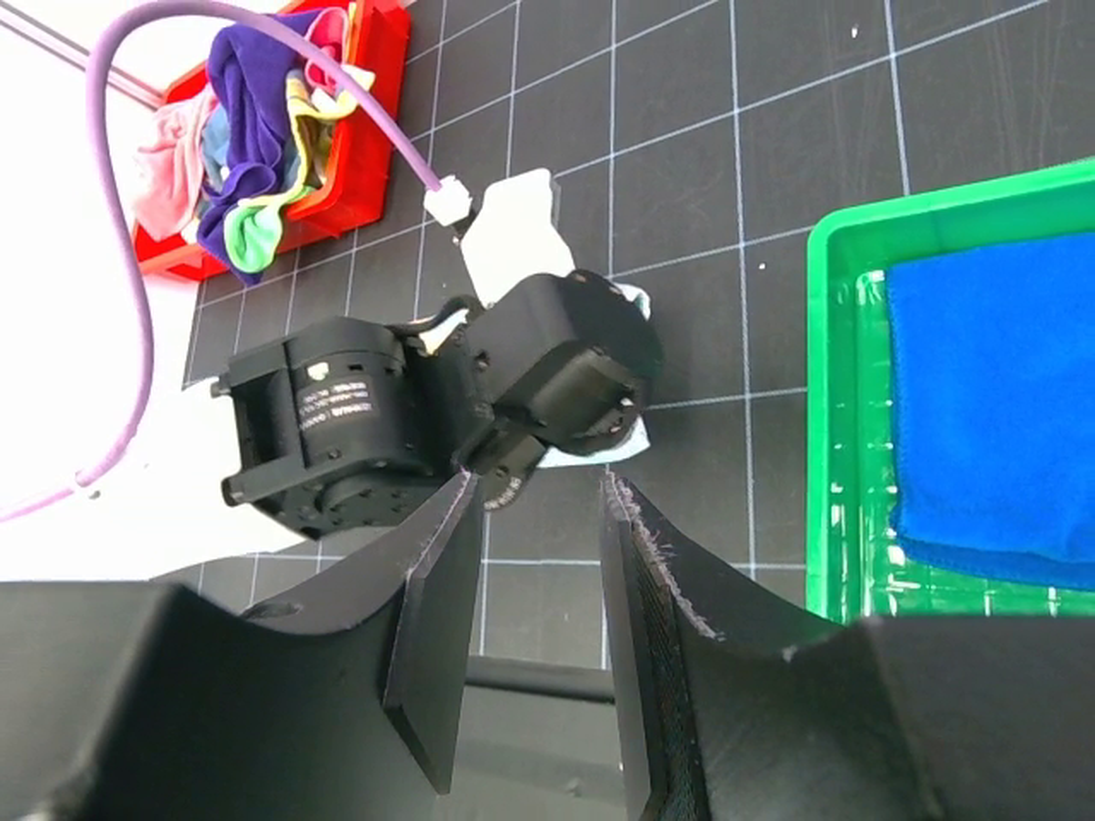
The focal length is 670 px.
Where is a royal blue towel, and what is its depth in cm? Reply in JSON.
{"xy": [989, 324], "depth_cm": 34.6}
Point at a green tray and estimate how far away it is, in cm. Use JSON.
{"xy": [861, 573], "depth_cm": 37.1}
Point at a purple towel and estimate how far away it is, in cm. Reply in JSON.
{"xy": [248, 64], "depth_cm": 65.4}
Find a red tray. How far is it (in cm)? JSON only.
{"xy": [339, 206], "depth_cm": 66.0}
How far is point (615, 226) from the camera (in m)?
0.529
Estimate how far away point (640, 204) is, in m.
0.520
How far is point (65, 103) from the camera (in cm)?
84.6
